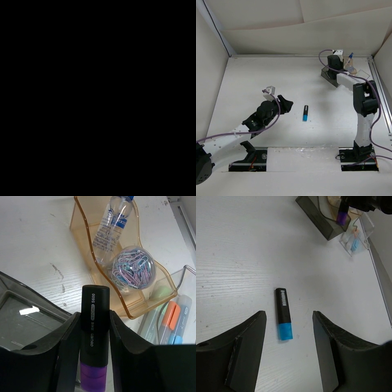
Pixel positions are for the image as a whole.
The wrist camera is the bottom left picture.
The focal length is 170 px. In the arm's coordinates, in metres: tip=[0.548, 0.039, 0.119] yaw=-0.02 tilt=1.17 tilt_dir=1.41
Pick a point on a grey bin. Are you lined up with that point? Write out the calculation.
Grey bin: at (17, 322)
Going straight down, the gripper lands at: (95, 314)
Gap right in the picture ≈ -0.077 m
Gap up in the picture ≈ -0.001 m
Picture right, in the arm's axes = (cos(yaw), sin(yaw)) = (cos(-0.02), sin(-0.02)) = (1.000, -0.020)
Picture up, in the arm's axes = (-sin(yaw), cos(yaw)) = (0.020, 1.000)
Move = gap right * picture right + gap up * picture up = -0.077 * (1.000, -0.020) + (-0.001) * (0.020, 1.000) = (-0.077, 0.001) m
Target = tip + move = (0.548, 0.039) + (-0.077, 0.001) = (0.471, 0.040) m
Distance to move = sqrt((-0.077)^2 + 0.001^2) = 0.077 m
Lined up (within 0.02 m)? 0.077 >= 0.02, so no
